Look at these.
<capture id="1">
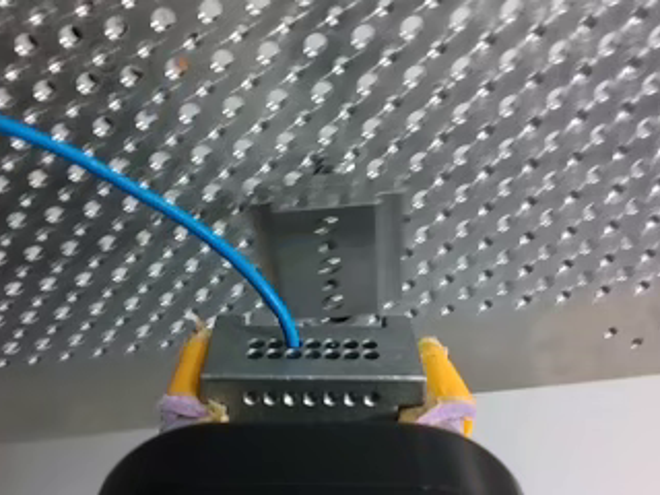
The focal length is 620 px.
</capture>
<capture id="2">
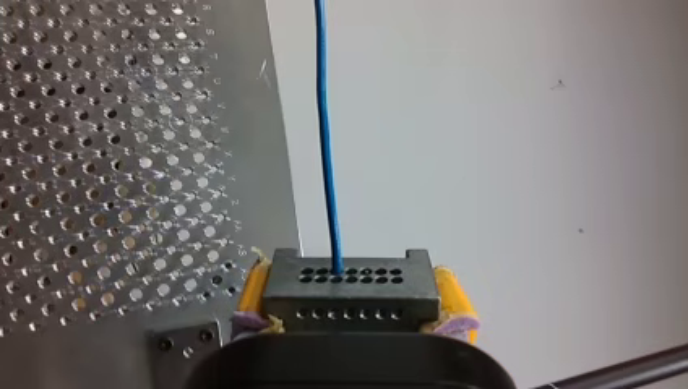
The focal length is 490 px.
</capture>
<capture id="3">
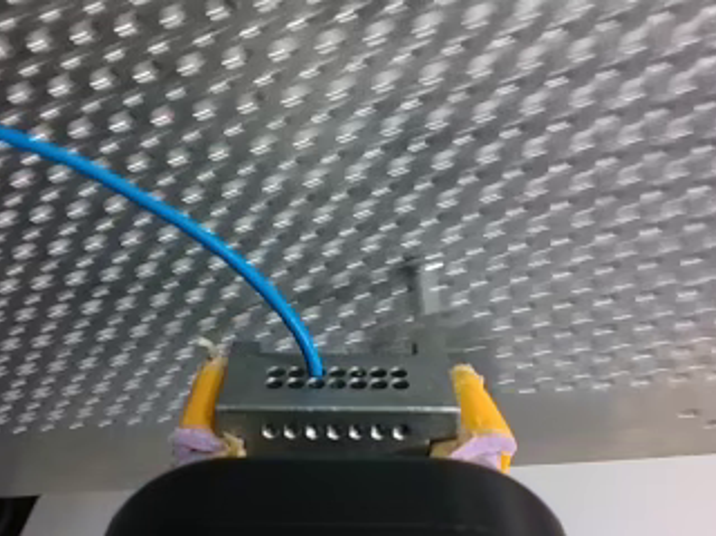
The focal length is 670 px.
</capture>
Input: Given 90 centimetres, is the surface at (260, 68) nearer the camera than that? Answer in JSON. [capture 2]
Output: {"estimate": true}
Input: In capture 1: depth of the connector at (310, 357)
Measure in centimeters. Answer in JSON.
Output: {"estimate_cm": 11.6}
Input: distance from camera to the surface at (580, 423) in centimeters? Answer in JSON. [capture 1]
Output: {"estimate_cm": 56.1}
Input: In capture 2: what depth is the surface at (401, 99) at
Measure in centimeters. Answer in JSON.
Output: {"estimate_cm": 46.7}
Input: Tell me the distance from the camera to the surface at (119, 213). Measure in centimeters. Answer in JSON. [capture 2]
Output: {"estimate_cm": 37.5}
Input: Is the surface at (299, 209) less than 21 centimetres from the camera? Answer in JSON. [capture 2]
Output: {"estimate": false}
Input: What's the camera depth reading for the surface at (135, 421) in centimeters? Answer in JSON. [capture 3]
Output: {"estimate_cm": 41.0}
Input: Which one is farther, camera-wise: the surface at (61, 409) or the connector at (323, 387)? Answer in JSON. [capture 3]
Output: {"estimate": "surface at (61, 409)"}
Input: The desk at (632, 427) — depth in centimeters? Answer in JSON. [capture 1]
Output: {"estimate_cm": 55.6}
